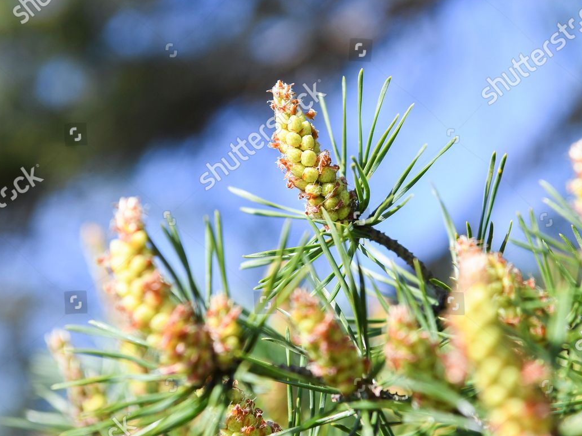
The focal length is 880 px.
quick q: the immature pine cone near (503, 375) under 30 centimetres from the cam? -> yep
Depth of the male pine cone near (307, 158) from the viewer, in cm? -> approximately 19.8 centimetres
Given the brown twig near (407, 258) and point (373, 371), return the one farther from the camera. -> the brown twig near (407, 258)
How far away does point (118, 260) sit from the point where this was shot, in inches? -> approximately 6.1 inches
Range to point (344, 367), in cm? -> approximately 16.2 centimetres
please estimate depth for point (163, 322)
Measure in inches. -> approximately 6.2 inches
